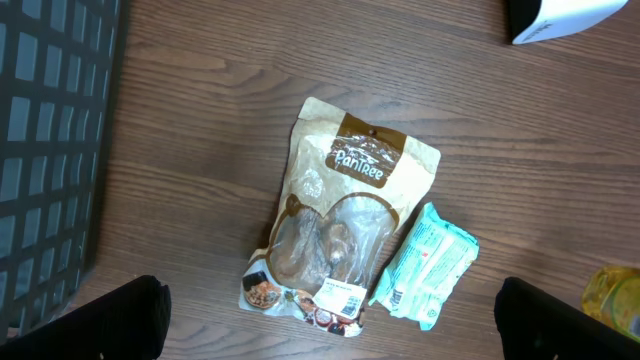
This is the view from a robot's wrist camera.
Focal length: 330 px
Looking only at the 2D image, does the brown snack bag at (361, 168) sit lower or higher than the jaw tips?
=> Higher
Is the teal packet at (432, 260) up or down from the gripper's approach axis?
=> Down
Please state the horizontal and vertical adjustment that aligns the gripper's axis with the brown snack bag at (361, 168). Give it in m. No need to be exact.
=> Right: 0.04m and down: 0.06m
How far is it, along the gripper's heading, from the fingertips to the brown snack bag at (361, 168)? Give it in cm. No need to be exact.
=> 24cm
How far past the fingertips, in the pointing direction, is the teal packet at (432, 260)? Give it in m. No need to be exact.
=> 0.20m
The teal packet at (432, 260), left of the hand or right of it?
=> Right
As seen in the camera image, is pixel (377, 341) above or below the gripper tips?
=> Below
